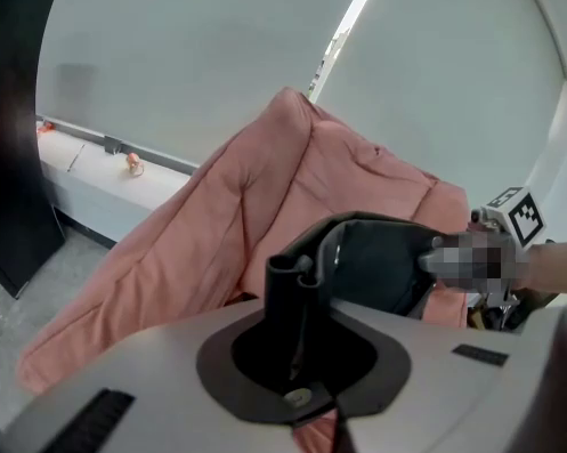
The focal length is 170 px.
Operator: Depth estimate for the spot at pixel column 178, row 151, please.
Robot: Along the camera's viewing axis, the spot at pixel column 178, row 151 is 60.9 cm out.
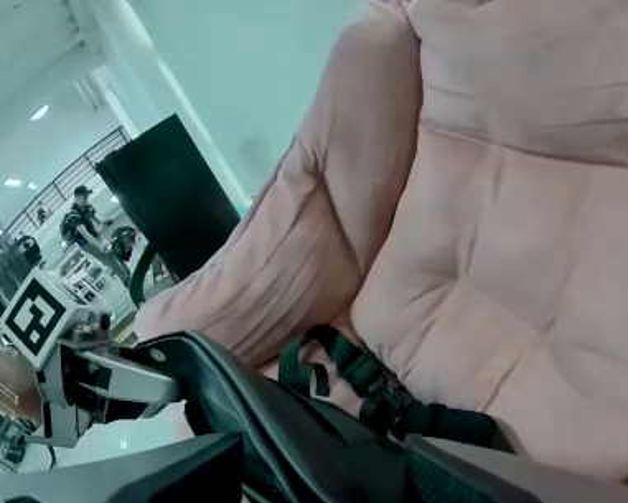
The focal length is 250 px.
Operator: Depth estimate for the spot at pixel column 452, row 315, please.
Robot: Along the camera's viewing axis, the spot at pixel column 452, row 315 is 23.8 cm out.
